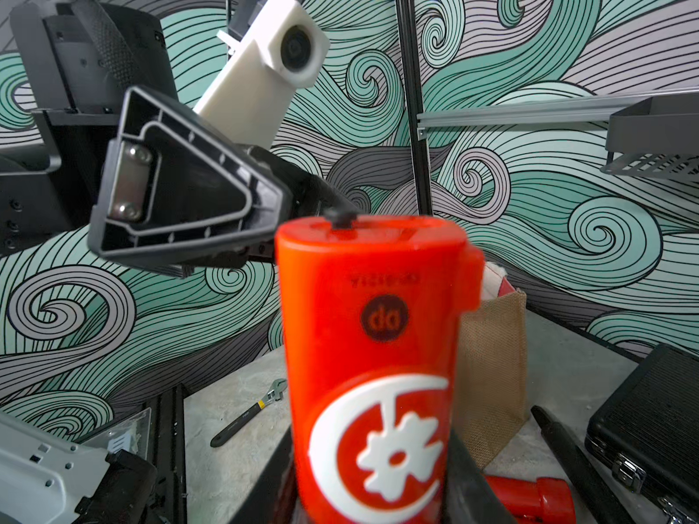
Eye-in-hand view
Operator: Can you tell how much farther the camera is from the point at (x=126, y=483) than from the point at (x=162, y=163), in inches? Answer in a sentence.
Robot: The depth offset of the point at (x=126, y=483) relative to the point at (x=162, y=163) is 9.6 inches.
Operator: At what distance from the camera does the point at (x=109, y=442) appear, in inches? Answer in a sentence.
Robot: The point at (x=109, y=442) lies at roughly 23.1 inches from the camera.
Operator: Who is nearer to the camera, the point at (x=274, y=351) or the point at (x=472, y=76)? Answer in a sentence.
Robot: Between the point at (x=472, y=76) and the point at (x=274, y=351), the nearer to the camera turns out to be the point at (x=472, y=76).
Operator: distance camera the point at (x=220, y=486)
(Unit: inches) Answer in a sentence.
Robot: The point at (x=220, y=486) lies at roughly 18.6 inches from the camera.
